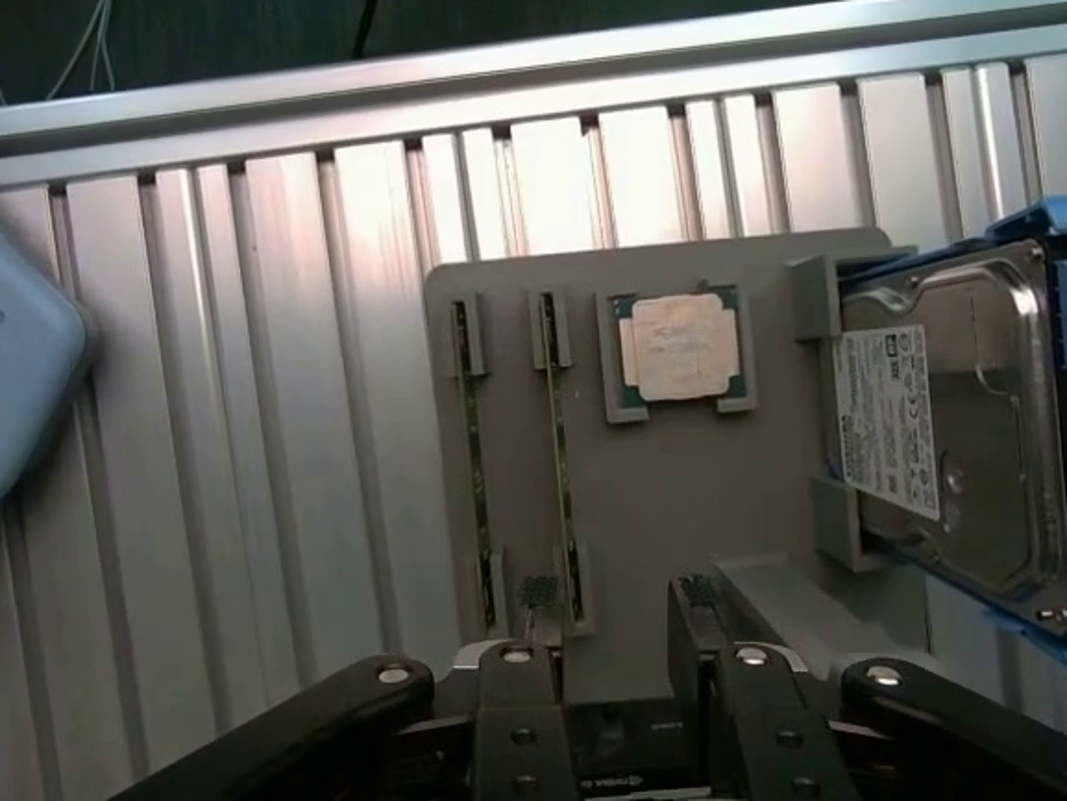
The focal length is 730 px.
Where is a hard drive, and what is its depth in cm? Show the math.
Position in the image: (982, 426)
Endpoints: (986, 236), (993, 606)
Apparent size = sqrt((993 - 986)^2 + (606 - 236)^2) = 370 px
True size ≈ 10.3 cm
Distance from the camera = focal length * true size / apparent size = 730 * 10.3 / 370 = 20.3 cm
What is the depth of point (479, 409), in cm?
31.8
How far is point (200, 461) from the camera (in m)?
0.32
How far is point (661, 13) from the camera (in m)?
1.16
